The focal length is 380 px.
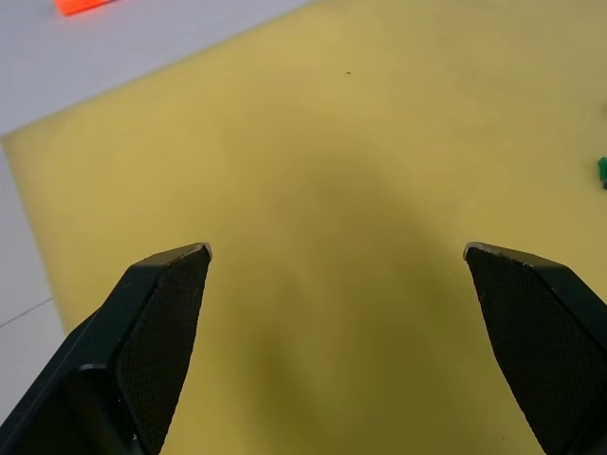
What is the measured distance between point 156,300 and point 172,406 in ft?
0.077

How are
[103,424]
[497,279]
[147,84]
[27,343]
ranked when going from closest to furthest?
1. [103,424]
2. [497,279]
3. [27,343]
4. [147,84]

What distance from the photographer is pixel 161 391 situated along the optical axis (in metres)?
0.070

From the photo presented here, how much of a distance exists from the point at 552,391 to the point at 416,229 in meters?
0.106

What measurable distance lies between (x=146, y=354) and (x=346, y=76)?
0.218 metres

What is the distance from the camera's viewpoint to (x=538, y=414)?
7.0 centimetres

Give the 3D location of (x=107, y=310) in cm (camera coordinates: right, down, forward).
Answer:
(-3.3, 1.5, 6.4)

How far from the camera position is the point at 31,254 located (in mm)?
195

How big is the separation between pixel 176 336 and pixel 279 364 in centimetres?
6.1

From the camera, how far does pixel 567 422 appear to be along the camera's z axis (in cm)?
6.3

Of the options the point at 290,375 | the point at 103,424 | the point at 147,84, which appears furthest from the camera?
the point at 147,84

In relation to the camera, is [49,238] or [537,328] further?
[49,238]

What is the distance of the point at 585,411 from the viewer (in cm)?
5.9

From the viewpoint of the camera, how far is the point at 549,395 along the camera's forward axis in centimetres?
6.7

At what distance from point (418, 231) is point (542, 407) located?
10.4cm

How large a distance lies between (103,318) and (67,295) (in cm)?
14.4

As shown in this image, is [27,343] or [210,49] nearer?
[27,343]

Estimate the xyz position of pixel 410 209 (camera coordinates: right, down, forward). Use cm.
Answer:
(5.1, -0.6, 17.7)

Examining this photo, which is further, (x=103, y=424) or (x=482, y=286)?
(x=482, y=286)

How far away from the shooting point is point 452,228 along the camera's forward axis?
0.168 metres

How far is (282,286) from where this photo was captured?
15.2 centimetres

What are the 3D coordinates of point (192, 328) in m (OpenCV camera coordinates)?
(-0.026, 0.025, 0.088)

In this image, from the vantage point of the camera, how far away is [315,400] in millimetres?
124
